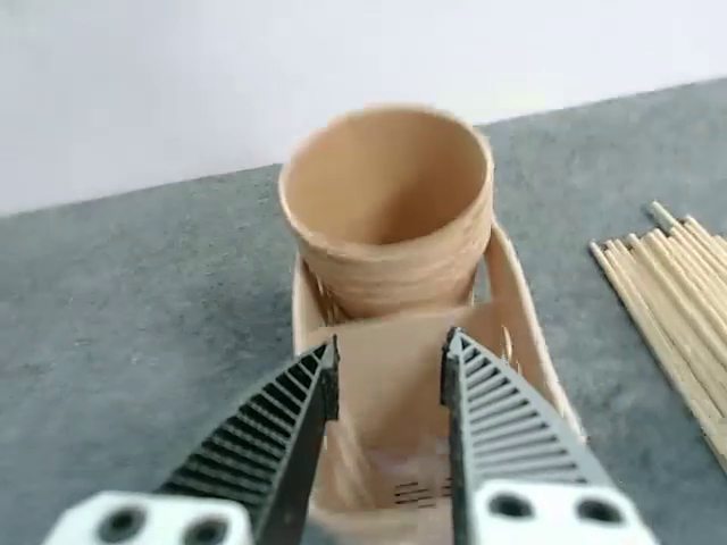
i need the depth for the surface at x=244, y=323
14.3 inches.
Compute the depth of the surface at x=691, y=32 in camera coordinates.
19.1 inches.
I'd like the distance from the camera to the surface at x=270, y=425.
4.1 inches.
